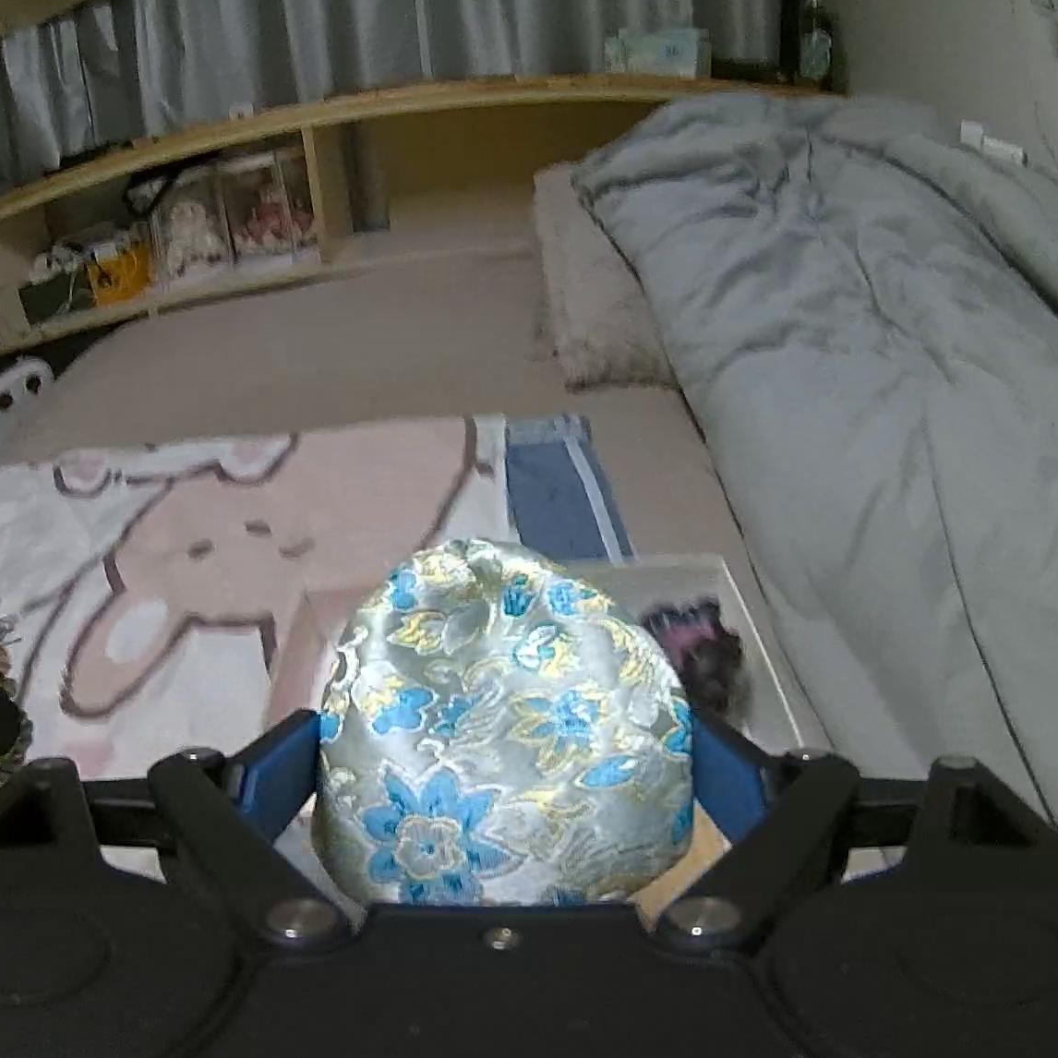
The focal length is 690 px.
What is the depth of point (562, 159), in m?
1.18
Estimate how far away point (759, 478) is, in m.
0.49
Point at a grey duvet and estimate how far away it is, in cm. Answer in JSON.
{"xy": [908, 353], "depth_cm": 48.5}
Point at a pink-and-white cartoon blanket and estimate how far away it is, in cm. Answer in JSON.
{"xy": [143, 575], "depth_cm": 51.1}
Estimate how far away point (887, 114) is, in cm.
64.1
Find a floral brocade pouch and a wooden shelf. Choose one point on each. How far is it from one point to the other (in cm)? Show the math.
Floral brocade pouch: pixel (503, 740), depth ≈ 12.0 cm
Wooden shelf: pixel (313, 199), depth ≈ 97.6 cm
Gap in the image plane ≈ 67.9 cm
Depth gap = 97.6 - 12.0 = 85.6 cm
Straight-line distance = sqrt(gap in the image plane^2 + depth gap^2) = sqrt(67.9^2 + 85.6^2) = 109.3 cm
